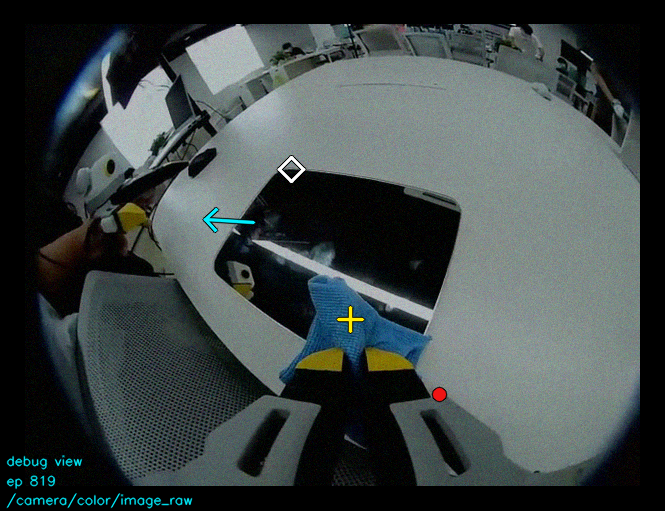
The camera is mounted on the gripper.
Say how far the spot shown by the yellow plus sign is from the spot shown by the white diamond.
21.5 cm

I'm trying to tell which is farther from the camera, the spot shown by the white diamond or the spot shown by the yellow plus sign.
the spot shown by the white diamond

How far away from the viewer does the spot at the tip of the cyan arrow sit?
26.8 cm

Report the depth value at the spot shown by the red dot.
10.2 cm

